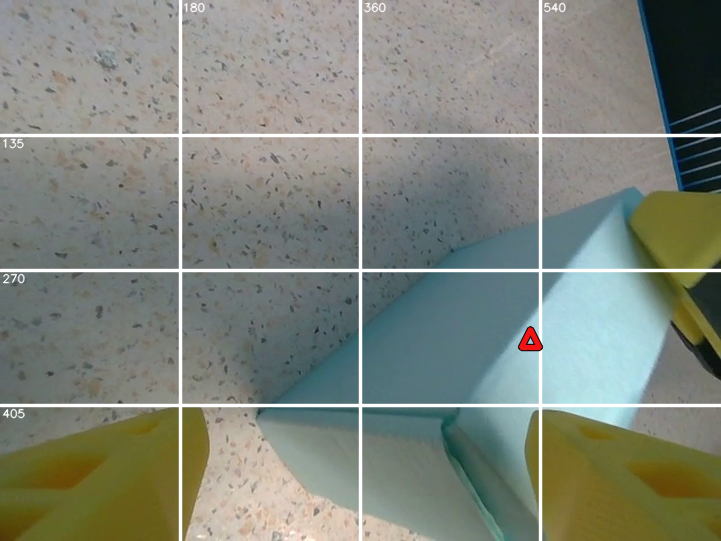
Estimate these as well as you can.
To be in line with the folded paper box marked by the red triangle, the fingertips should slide 4.4 centimeters right.
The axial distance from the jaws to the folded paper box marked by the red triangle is 2.9 centimeters.
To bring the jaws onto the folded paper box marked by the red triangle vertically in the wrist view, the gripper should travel 0.3 centimeters up.
